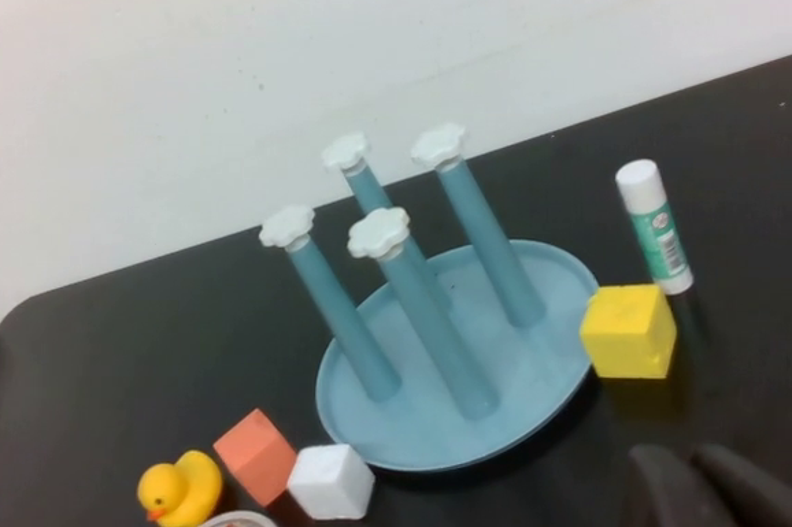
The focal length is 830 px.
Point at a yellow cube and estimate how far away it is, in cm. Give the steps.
Location: (629, 327)
Edge pixels: (580, 331), (676, 331)
Size in pixels = 676 - 580 = 96 px
Real size ≈ 4.6 cm
Distance from the camera = focal length · real size / size in pixels = 830 · 4.6 / 96 = 39.8 cm
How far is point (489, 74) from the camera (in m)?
0.57
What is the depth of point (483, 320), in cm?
46.4
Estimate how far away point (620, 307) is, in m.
0.38
